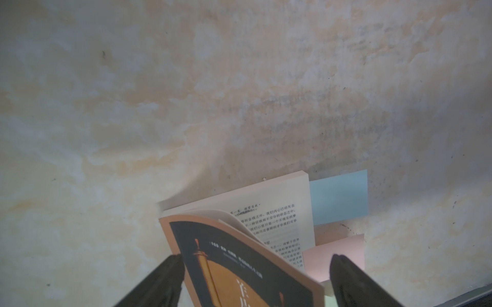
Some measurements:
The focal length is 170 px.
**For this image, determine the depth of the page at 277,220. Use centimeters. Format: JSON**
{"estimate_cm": 18.9}

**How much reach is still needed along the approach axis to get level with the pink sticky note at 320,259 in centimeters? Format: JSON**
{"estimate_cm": 7.8}

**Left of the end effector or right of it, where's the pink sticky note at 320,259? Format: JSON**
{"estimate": "right"}

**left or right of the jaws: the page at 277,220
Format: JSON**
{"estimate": "right"}

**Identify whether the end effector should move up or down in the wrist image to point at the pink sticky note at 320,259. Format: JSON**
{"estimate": "down"}

